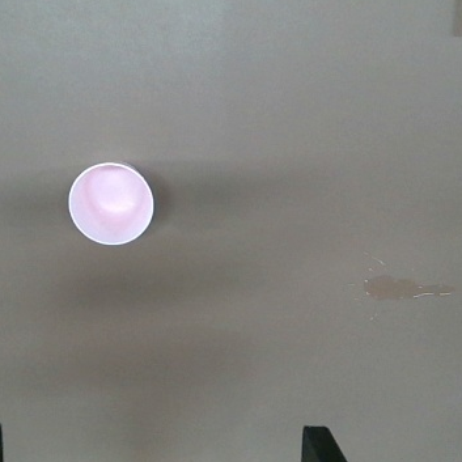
What vertical correction in the tool frame aligns the tool tip with the cup @ <113, 203>? I need it in millimetres.
73 up
Side of the cup @ <113, 203> with respect to the end effector: left or right?
left
Along the approach direction, how far is the cup @ <113, 203> past the fingertips? I need it in millimetres. Number only.
381
